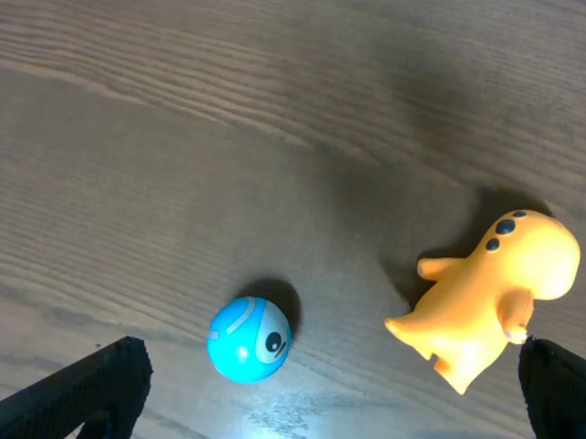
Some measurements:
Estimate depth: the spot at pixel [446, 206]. 322 millimetres
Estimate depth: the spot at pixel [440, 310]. 258 millimetres
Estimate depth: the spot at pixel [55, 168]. 374 millimetres
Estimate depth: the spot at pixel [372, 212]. 329 millimetres
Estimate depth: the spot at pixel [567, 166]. 315 millimetres
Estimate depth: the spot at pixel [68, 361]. 338 millimetres
